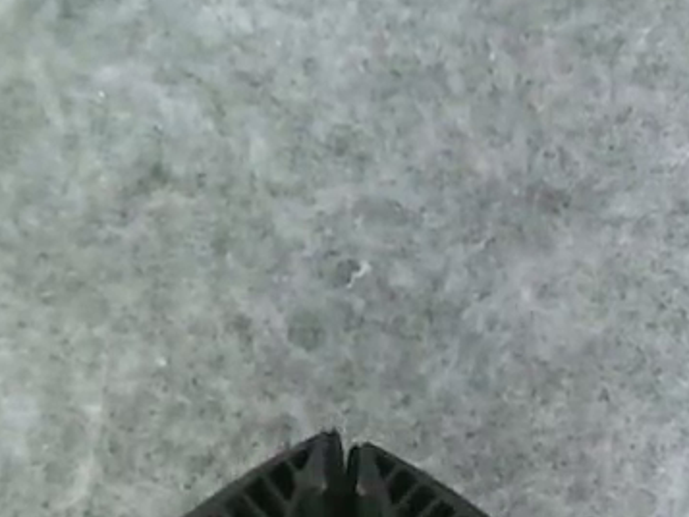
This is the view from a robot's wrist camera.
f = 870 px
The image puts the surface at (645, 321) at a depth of 14 centimeters.
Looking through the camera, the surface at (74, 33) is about 14 centimeters away.
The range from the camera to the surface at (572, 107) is 15 centimeters.
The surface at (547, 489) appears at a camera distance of 14 centimeters.
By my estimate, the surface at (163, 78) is 14 centimeters from the camera.
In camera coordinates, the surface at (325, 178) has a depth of 14 centimeters.
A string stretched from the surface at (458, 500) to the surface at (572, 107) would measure 7 centimeters.
